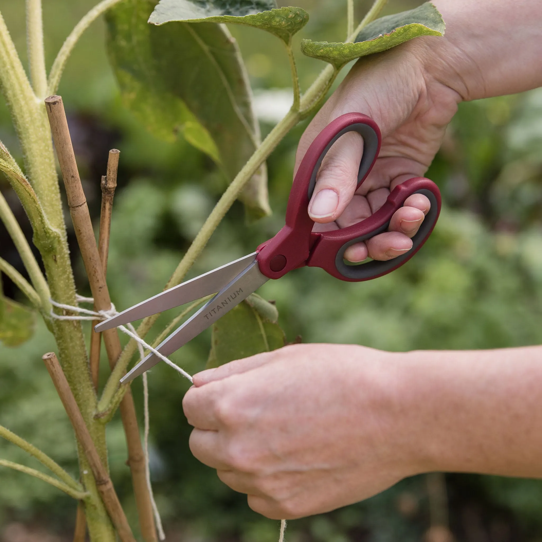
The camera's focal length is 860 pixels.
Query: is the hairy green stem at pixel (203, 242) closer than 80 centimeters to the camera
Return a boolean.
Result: True
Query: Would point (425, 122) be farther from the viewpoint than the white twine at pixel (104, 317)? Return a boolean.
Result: True
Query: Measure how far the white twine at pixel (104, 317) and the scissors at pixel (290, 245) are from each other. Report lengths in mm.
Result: Around 115 millimeters, point to point.
